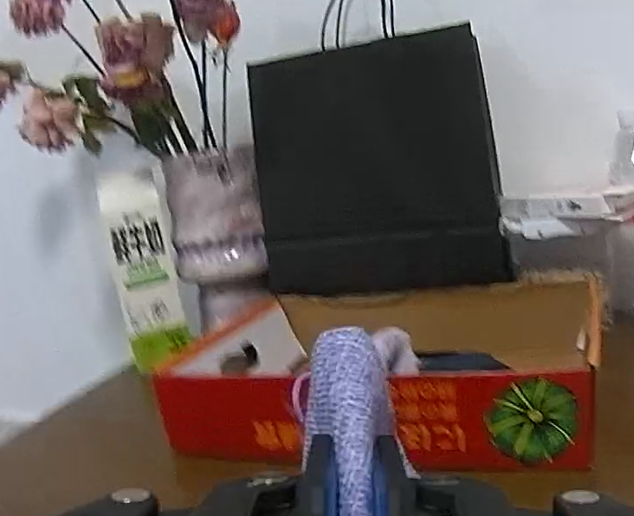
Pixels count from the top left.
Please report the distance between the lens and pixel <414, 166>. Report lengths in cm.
63.4 centimetres
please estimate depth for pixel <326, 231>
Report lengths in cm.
68.5 centimetres
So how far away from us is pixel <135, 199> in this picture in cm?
72.2 centimetres
